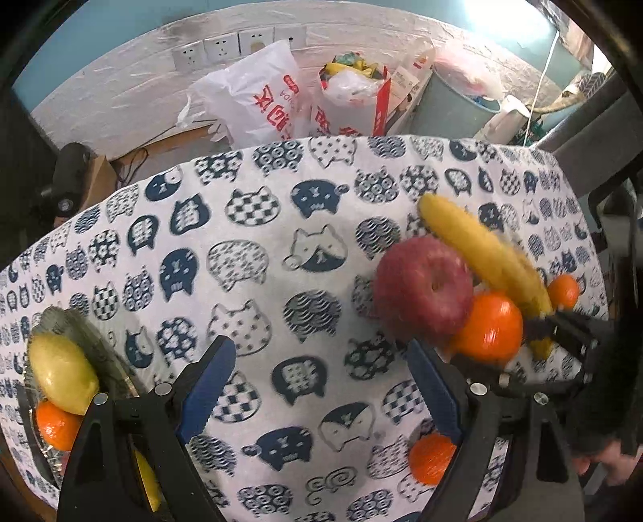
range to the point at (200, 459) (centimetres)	13
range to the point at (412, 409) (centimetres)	17
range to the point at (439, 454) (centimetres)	12
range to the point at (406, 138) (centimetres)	21
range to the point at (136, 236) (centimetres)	16
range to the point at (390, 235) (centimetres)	20
